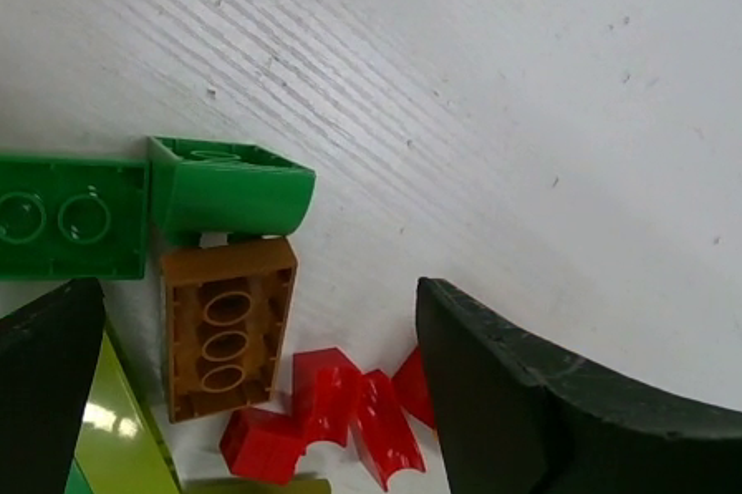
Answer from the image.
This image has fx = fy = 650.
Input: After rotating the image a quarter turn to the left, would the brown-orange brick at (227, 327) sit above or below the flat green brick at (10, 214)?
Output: Above.
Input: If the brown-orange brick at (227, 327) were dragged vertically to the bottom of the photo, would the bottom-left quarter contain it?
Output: Yes.
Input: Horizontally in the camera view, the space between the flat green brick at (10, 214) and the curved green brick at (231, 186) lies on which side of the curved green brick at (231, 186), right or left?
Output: Left.
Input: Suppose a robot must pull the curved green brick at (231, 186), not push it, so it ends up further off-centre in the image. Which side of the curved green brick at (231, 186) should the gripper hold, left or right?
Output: Left.
